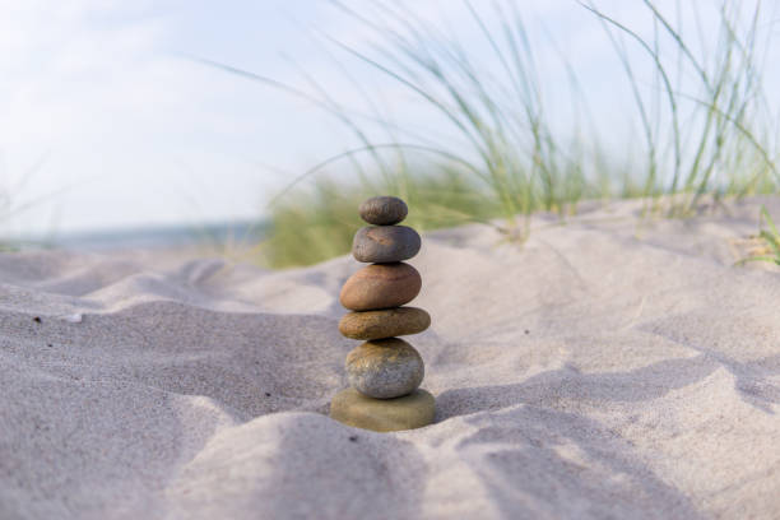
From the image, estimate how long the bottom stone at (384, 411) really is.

The longest side of the bottom stone at (384, 411) is approximately 7.8 cm.

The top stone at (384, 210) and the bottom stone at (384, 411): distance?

The top stone at (384, 210) and the bottom stone at (384, 411) sit about 15.1 cm from each other.

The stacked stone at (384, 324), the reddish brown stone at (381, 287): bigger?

Taking the stacked stone at (384, 324) and the reddish brown stone at (381, 287) at their real sizes, the bigger is the stacked stone.

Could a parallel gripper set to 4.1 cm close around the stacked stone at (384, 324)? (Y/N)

N

